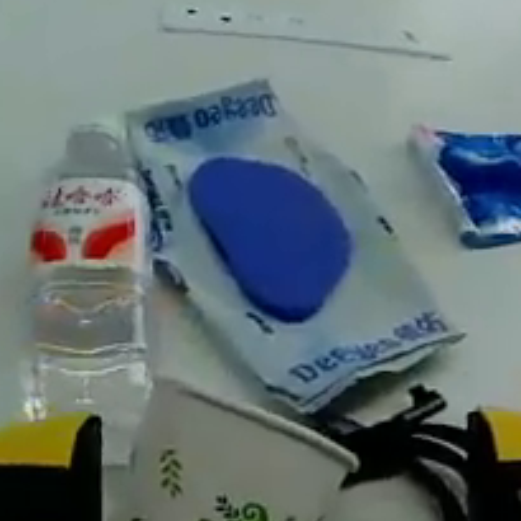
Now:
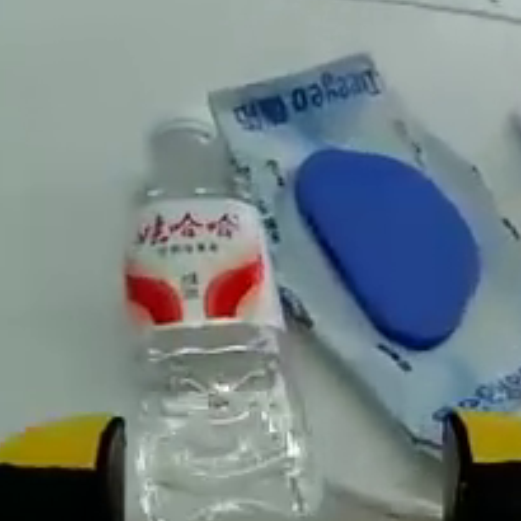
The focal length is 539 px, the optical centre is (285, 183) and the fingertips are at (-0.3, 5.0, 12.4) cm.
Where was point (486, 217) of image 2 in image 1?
[362, 216]
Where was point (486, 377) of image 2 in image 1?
[343, 342]
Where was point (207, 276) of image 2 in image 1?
[88, 229]
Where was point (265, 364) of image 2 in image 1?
[127, 297]
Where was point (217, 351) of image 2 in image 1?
[89, 284]
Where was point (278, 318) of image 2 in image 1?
[146, 269]
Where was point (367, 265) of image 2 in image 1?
[246, 251]
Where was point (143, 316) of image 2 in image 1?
[36, 260]
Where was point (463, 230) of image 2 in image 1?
[339, 226]
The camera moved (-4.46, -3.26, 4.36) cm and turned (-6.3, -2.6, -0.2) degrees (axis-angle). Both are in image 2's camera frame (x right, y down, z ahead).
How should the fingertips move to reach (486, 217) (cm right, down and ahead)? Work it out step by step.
In image 1: (362, 216)
Lens distortion: too large to triangulate
Depth ≈ 26.1 cm
Right of the camera ≈ 10.3 cm
Down from the camera ≈ 1.7 cm
From the fingertips = (right, down, depth) − fingertips = (10.3, 1.7, 26.1) − (-0.3, 5.0, 12.4) = (10.6, -3.3, 13.7) cm
Between the fingers? no
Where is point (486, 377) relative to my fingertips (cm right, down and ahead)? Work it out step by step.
In image 1: (343, 342)
Lens distortion: too large to triangulate
Depth ≈ 20.4 cm
Right of the camera ≈ 8.4 cm
Down from the camera ≈ 8.1 cm
From the fingertips = (right, down, depth) − fingertips = (8.4, 8.1, 20.4) − (-0.3, 5.0, 12.4) = (8.7, 3.1, 8.0) cm
Between the fingers? no
